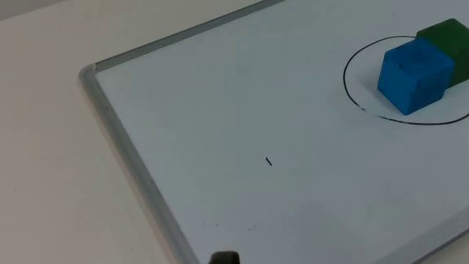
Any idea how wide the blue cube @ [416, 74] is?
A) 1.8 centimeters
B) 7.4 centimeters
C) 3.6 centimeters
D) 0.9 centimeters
B

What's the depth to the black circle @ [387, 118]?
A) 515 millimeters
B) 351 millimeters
A

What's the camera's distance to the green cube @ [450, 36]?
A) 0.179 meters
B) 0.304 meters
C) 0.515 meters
C

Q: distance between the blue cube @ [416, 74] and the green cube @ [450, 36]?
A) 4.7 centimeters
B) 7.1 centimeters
B

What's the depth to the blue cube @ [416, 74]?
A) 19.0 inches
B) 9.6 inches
A

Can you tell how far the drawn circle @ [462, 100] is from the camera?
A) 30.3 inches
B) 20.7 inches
B

